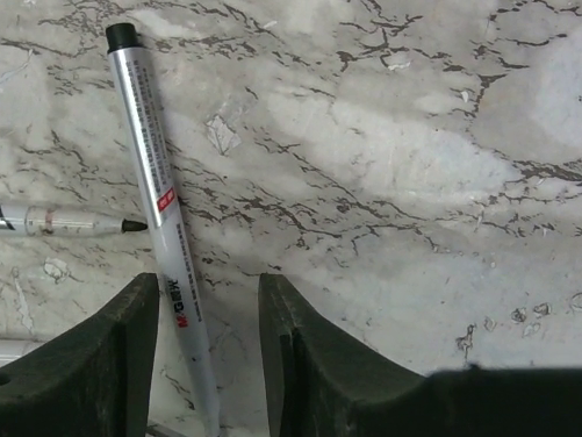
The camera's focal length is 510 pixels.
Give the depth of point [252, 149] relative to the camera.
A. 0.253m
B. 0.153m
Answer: B
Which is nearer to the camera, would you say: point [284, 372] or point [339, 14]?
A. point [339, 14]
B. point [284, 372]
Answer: B
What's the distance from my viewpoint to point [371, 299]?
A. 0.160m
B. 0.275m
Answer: A
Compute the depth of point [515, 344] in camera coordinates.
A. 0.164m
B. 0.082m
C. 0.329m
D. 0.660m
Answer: A
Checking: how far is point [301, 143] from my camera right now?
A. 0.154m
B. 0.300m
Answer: A
